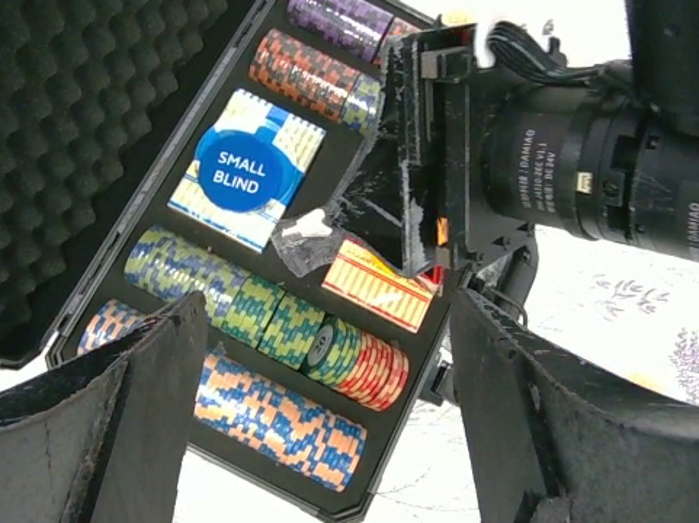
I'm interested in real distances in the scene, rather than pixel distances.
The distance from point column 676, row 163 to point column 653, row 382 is 12.6 inches.
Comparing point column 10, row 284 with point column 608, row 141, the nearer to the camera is point column 608, row 141.
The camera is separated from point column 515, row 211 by 8.7 inches.
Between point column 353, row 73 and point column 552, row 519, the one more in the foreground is point column 552, row 519.
